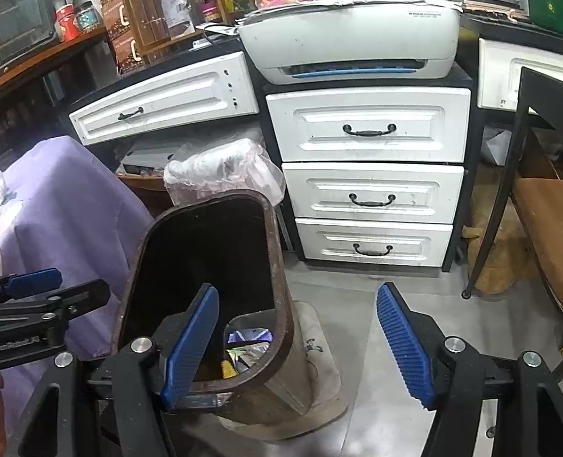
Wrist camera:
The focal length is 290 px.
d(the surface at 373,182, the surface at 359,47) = 32 cm
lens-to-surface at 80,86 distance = 115 cm
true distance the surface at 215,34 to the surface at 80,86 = 113 cm
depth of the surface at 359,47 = 42 cm
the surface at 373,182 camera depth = 64 cm
